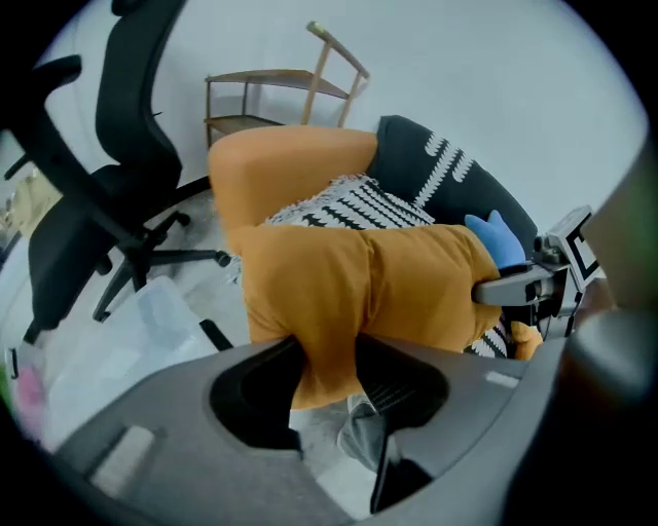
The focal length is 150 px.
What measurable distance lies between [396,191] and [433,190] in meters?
0.139

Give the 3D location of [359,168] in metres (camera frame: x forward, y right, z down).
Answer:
(0.433, 0.092, -0.277)

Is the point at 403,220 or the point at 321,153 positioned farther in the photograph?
the point at 403,220

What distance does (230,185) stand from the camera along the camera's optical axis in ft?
0.571

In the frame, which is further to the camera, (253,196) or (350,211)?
(350,211)

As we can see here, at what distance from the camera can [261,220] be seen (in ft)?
0.784

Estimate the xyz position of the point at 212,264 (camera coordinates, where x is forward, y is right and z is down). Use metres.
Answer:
(0.567, -0.495, 0.023)

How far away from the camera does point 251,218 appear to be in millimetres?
220

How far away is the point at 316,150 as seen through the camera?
0.238 metres

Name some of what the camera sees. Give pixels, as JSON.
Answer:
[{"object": "black office chair", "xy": [104, 186]}]

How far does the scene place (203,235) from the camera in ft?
2.050

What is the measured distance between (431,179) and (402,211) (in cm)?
18.4

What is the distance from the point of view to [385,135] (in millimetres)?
448

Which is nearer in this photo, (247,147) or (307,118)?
(247,147)

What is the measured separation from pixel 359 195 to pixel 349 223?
0.428ft

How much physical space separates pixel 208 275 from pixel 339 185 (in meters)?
0.603

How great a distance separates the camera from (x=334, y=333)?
9.1 cm

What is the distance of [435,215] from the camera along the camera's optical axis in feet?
1.711
